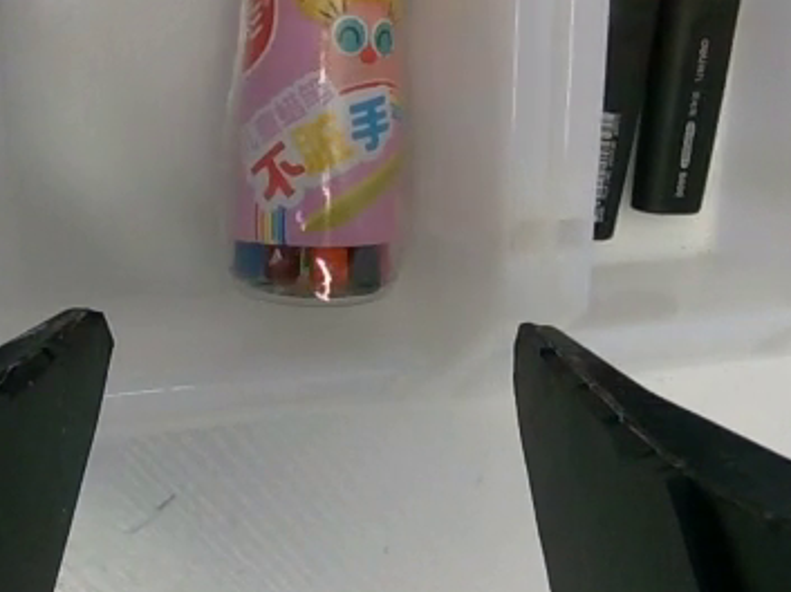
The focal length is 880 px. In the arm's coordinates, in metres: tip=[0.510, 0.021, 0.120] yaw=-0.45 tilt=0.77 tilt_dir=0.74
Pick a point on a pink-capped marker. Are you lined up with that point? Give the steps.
Pink-capped marker: pixel (637, 63)
Where the gripper would land if it went straight down: (221, 258)
Gap right in the image ~ 0.124 m
Gap up in the image ~ 0.048 m
Image right, in the arm's axes = (cos(yaw), sin(yaw)) = (cos(-0.45), sin(-0.45)) = (0.900, -0.435)
Image up, in the arm's axes = (-sin(yaw), cos(yaw)) = (0.435, 0.900)
Move = gap right * image right + gap up * image up = 0.124 * (0.900, -0.435) + 0.048 * (0.435, 0.900) = (0.132, -0.011) m
Goal = tip + move = (0.510, 0.021) + (0.132, -0.011) = (0.642, 0.010) m
Distance to move = sqrt(0.132**2 + (-0.011)**2) = 0.132 m
Lined up (within 0.02 m)? 0.132 >= 0.02, so no
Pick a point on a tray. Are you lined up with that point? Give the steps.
Tray: pixel (187, 344)
Where the gripper would land if it went straight down: (221, 258)
Gap right in the image ~ -0.008 m
Gap up in the image ~ -0.023 m
Image right, in the arm's axes = (cos(yaw), sin(yaw)) = (cos(-0.45), sin(-0.45)) = (0.900, -0.435)
Image up, in the arm's axes = (-sin(yaw), cos(yaw)) = (0.435, 0.900)
Move = gap right * image right + gap up * image up = -0.008 * (0.900, -0.435) + (-0.023) * (0.435, 0.900) = (-0.017, -0.017) m
Goal = tip + move = (0.510, 0.021) + (-0.017, -0.017) = (0.493, 0.004) m
Distance to move = sqrt((-0.017)**2 + (-0.017)**2) = 0.024 m
Lined up (within 0.02 m)? 0.024 >= 0.02, so no
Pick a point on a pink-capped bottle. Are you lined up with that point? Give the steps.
Pink-capped bottle: pixel (323, 7)
Where the gripper would land if it went straight down: (221, 258)
Gap right in the image ~ 0.021 m
Gap up in the image ~ 0.058 m
Image right, in the arm's axes = (cos(yaw), sin(yaw)) = (cos(-0.45), sin(-0.45)) = (0.900, -0.435)
Image up, in the arm's axes = (-sin(yaw), cos(yaw)) = (0.435, 0.900)
Move = gap right * image right + gap up * image up = 0.021 * (0.900, -0.435) + 0.058 * (0.435, 0.900) = (0.044, 0.043) m
Goal = tip + move = (0.510, 0.021) + (0.044, 0.043) = (0.554, 0.064) m
Distance to move = sqrt(0.044**2 + 0.043**2) = 0.062 m
Lined up (within 0.02 m)? 0.062 >= 0.02, so no
